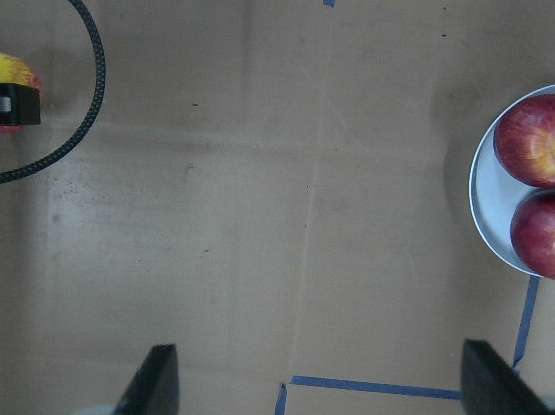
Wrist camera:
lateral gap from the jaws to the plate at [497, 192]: right: 19.5 cm
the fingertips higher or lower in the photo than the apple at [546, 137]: lower
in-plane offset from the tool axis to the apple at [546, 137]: right: 20.0 cm; up: 7.7 cm
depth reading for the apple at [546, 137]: 37.4 cm
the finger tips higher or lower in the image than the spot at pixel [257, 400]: higher
